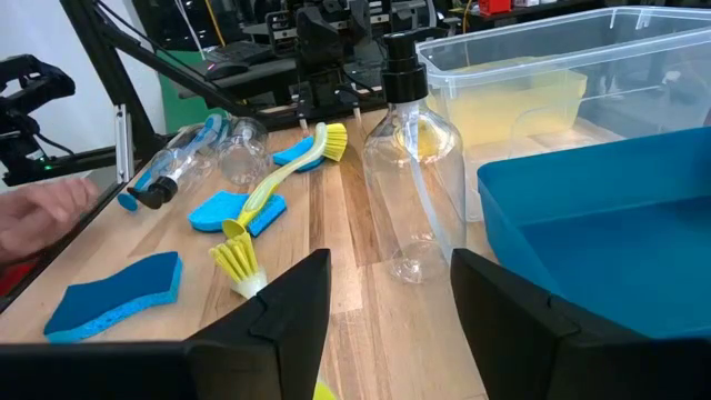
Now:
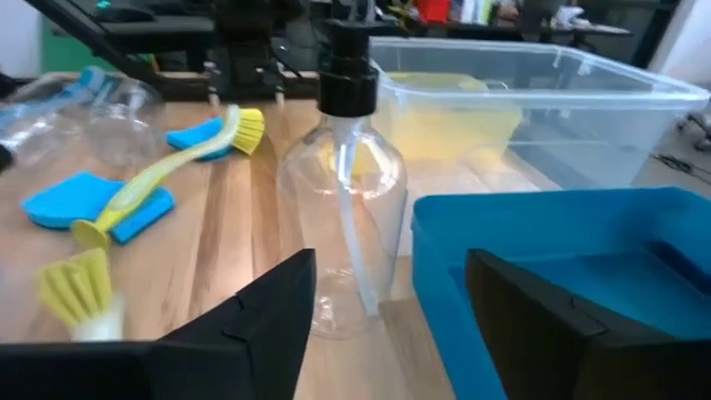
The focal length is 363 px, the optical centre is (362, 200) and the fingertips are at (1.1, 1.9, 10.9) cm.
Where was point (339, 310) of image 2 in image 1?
[427, 266]
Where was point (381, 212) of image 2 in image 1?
[445, 174]
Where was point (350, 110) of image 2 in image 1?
[408, 96]
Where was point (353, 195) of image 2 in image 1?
[420, 160]
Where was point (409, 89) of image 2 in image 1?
[457, 74]
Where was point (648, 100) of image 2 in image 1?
[707, 34]
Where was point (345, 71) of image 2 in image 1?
[400, 69]
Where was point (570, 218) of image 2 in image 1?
[637, 167]
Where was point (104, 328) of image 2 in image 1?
[257, 285]
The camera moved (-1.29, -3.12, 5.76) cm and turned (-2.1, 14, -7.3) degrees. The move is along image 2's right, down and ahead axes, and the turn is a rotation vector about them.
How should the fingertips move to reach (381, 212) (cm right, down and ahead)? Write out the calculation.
In image 1: (445, 174)
Lens distortion: small
Without the rotation = (445, 174) rotated by (2.1, -14, 7.3) degrees = (359, 166)
Parallax in y = 166 - 212 = -46 px
Pixels from centre = 166 - 200 = -34 px
Depth = (focal length * move down - pixels from centre * move ahead) / parallax = (363 * (-3.12) - (-34) * 5.76) / (-46) = (-1132.56 - (-195.84)) / (-46) = -936.72 / (-46) = 20.4 cm
Right of the camera = (x - centre x) * depth / focal length = (381 - 362) * 20.4 / 363 = 1.1 cm
Down from the camera = (y - centre y) * depth / focal length = (212 - 200) * 20.4 / 363 = 0.7 cm
Offset = (right, down, depth) - fingertips = (1.1, 0.7, 20.4) - (1.1, 1.9, 10.9) = (0.0, -1.2, 9.5) cm
Between the fingers? no
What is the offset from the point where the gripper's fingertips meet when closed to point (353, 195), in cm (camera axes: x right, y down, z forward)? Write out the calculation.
In image 1: (420, 160)
Lens distortion: small
Without the rotation = (420, 160) rotated by (2.1, -14, 7.3) degrees = (336, 149)
Parallax in y = 149 - 195 = -46 px
Pixels from centre = 149 - 200 = -51 px
Depth = (focal length * move down - pixels from centre * move ahead) / parallax = (363 * (-3.12) - (-51) * 5.76) / (-46) = (-1132.56 - (-293.76)) / (-46) = -838.8 / (-46) = 18.2 cm
Right of the camera = (x - centre x) * depth / focal length = (353 - 362) * 18.2 / 363 = -0.5 cm
Down from the camera = (y - centre y) * depth / focal length = (195 - 200) * 18.2 / 363 = -0.3 cm
Offset = (right, down, depth) - fingertips = (-0.5, -0.3, 18.2) - (1.1, 1.9, 10.9) = (-1.6, -2.2, 7.3) cm
Between the fingers? no
